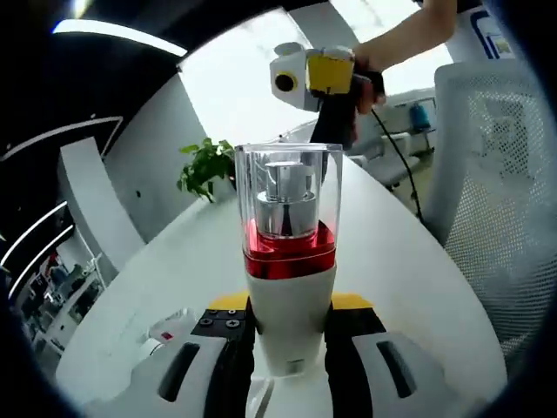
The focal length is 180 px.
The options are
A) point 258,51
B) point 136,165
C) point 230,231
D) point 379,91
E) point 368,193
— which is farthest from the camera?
point 136,165

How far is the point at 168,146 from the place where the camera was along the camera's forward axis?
228.6 cm

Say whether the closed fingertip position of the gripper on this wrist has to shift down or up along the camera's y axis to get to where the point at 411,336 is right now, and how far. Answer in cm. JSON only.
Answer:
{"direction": "down", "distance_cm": 5.2}

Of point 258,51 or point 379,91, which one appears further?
point 258,51

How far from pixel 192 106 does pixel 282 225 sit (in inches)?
108.46

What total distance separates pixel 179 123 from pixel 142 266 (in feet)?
7.698

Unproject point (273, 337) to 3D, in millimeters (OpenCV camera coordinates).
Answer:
(-4, 67, 79)

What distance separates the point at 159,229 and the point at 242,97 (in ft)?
8.647

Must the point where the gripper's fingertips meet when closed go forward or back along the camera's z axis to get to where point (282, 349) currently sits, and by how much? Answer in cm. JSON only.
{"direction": "back", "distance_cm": 4.3}

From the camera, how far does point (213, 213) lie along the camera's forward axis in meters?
0.752

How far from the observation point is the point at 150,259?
599mm

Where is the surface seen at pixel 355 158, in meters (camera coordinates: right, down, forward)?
(0.508, -0.344, 1.168)

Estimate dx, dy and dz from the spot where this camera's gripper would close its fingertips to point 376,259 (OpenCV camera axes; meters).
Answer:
(0.112, 0.009, 0.064)

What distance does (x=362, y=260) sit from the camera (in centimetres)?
19.8

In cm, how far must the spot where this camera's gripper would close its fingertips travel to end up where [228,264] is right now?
23.1

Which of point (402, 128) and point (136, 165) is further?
point (136, 165)

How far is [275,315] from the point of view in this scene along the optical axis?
74 millimetres

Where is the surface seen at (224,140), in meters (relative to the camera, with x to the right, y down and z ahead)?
(-0.338, -0.399, 0.990)

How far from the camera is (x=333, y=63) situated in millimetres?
105

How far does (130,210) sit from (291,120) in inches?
130.07

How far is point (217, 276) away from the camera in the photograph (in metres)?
0.304

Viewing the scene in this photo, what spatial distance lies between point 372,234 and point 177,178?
2.871m

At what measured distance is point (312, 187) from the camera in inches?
2.56

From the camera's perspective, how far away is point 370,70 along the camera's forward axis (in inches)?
6.34

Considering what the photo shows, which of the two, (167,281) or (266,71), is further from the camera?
(266,71)

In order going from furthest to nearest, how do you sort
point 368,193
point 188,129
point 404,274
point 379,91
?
point 188,129
point 368,193
point 379,91
point 404,274

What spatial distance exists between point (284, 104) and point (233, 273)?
2.238 metres
